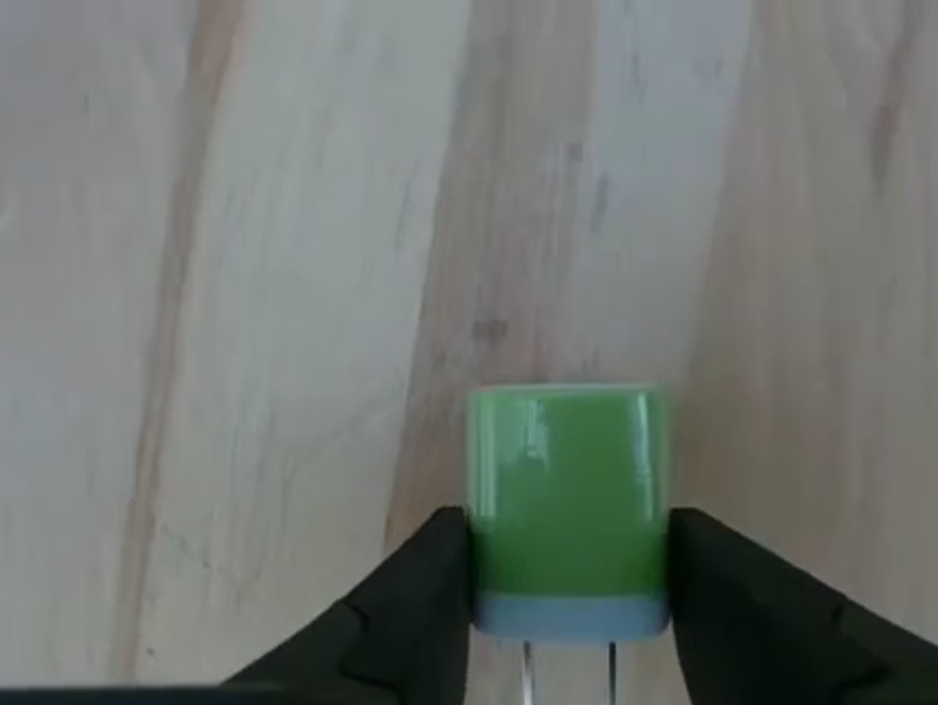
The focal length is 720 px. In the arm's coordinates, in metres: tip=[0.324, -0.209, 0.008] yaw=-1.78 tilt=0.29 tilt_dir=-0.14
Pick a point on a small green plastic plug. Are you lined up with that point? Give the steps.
Small green plastic plug: pixel (563, 512)
Spot straight below the gripper: (563, 533)
Gap right in the picture ≈ -0.001 m
Gap up in the picture ≈ 0.006 m
Picture right, in the arm's axes = (cos(yaw), sin(yaw)) = (cos(-1.78), sin(-1.78)) = (-0.208, -0.978)
Picture up, in the arm's axes = (-sin(yaw), cos(yaw)) = (0.978, -0.208)
Move = gap right × picture right + gap up × picture up = -0.001 × (-0.208, -0.978) + 0.006 × (0.978, -0.208) = (0.006, 0.000) m
New position = tip + move = (0.324, -0.209) + (0.006, 0.000) = (0.330, -0.209) m
Length of the move = √(0.006² + 0.000²) = 0.006 m
Lined up (within 0.02 m)? 0.006 < 0.02, so yes
